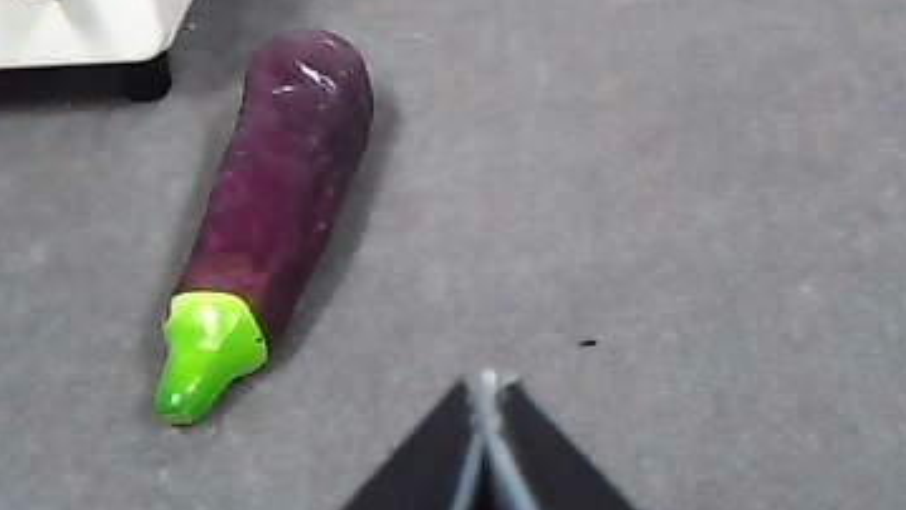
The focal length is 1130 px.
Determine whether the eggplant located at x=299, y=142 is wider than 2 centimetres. yes
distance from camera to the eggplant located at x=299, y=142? 0.35 metres
